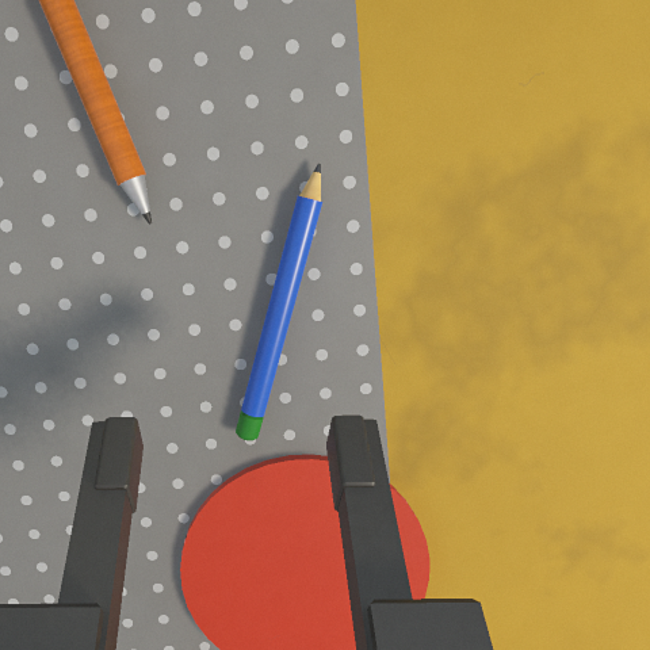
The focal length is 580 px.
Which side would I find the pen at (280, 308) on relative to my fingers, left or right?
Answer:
Right.
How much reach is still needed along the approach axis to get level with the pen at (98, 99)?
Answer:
Around 3.7 in.
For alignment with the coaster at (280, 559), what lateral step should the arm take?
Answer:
0.6 in to the right.
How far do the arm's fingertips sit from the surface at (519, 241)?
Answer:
Around 4.8 in.
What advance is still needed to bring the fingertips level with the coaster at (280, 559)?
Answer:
Around 0.3 in.
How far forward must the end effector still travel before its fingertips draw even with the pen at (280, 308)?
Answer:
Around 2.3 in.
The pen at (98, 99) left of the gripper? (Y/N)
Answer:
Y.
